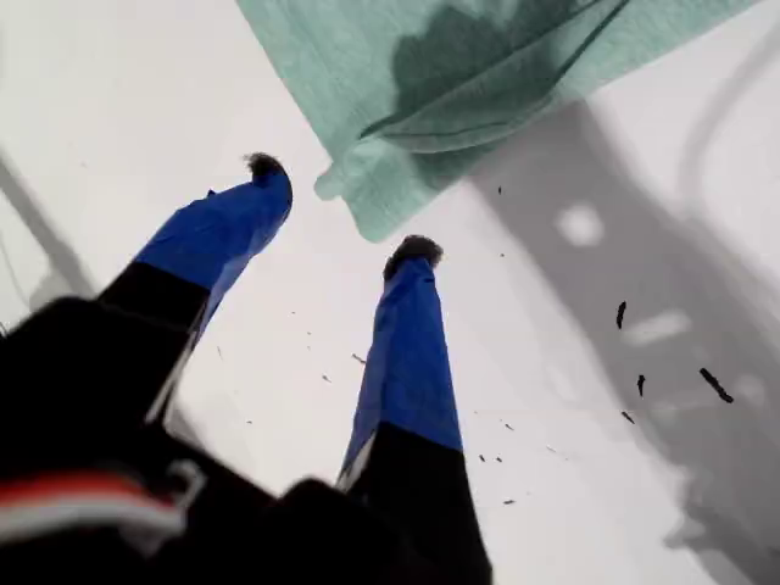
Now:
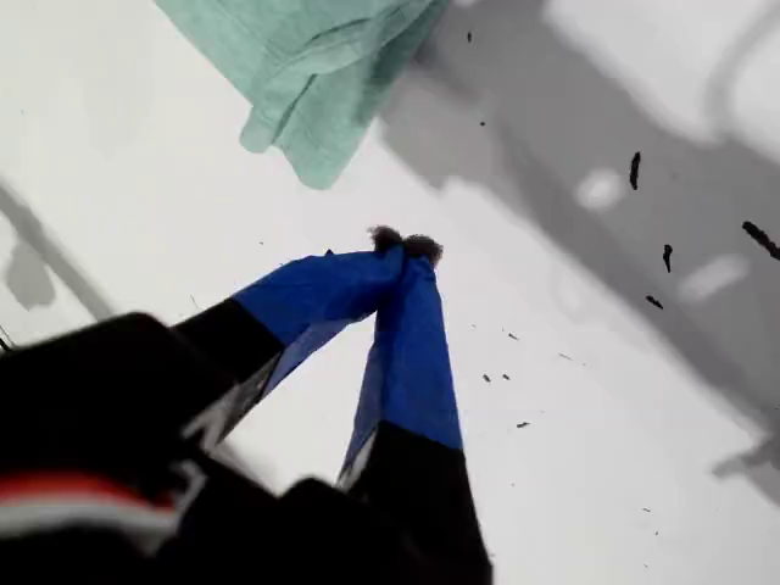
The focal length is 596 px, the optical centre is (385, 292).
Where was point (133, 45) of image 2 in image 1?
[210, 138]
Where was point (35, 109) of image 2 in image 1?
[99, 166]
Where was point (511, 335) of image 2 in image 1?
[507, 426]
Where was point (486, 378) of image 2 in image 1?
[482, 458]
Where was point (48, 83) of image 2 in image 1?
[117, 149]
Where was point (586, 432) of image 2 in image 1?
[562, 514]
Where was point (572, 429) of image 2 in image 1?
[549, 510]
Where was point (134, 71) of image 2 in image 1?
[206, 157]
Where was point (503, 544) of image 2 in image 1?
out of view
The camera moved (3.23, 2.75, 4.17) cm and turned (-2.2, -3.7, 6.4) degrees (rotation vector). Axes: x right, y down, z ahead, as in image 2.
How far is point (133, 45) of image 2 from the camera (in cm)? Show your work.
In image 1: (210, 138)
Lens distortion: small
Without the rotation = (210, 138) rotated by (2.2, 3.7, -6.4) degrees = (232, 135)
Parallax in x = 232 - 133 = 99 px
Pixels from centre = 232 - 385 = -153 px
Depth = (focal length * move right - pixels from centre * move ahead) / parallax = (596 * 3.23 - (-153) * 4.17) / 99 = (1925.08 - (-638.01)) / 99 = 2563.09 / 99 = 25.9 cm
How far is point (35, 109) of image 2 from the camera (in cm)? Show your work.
In image 1: (99, 166)
Lens distortion: small
Without the rotation = (99, 166) rotated by (2.2, 3.7, -6.4) degrees = (130, 176)
Parallax in x = 130 - 35 = 95 px
Pixels from centre = 130 - 385 = -255 px
Depth = (focal length * move right - pixels from centre * move ahead) / parallax = (596 * 3.23 - (-255) * 4.17) / 95 = (1925.08 - (-1063.35)) / 95 = 2988.43 / 95 = 31.5 cm
